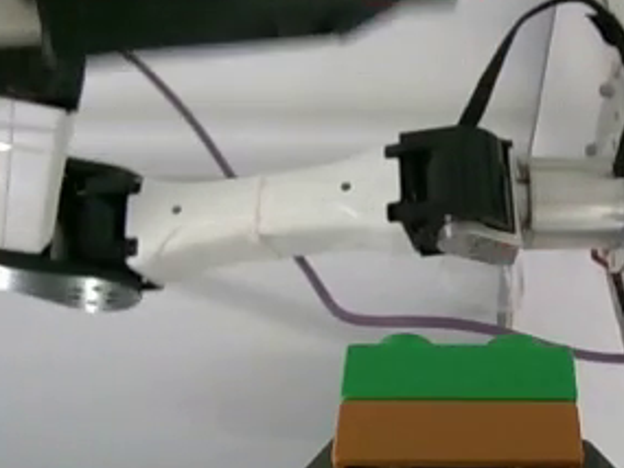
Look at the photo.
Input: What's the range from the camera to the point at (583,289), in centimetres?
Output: 72.9
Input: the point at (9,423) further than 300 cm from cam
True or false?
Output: False
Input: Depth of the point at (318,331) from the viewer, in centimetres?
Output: 127.0
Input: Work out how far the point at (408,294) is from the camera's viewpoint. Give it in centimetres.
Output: 119.7
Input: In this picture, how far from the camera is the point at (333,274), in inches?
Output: 46.2
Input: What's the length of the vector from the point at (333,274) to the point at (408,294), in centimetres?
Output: 10.9
